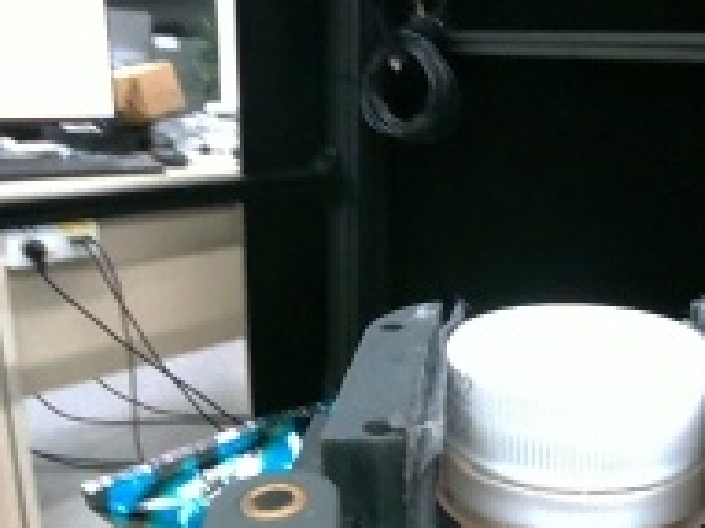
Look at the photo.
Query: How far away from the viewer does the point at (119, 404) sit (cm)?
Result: about 238.4 cm
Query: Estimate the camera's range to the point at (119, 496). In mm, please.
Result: about 332 mm
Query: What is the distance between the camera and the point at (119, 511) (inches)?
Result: about 13.0 in
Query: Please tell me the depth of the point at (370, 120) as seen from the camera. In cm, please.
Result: about 142.0 cm
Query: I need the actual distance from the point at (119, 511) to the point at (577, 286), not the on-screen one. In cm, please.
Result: about 107.7 cm
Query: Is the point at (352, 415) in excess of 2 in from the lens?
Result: yes
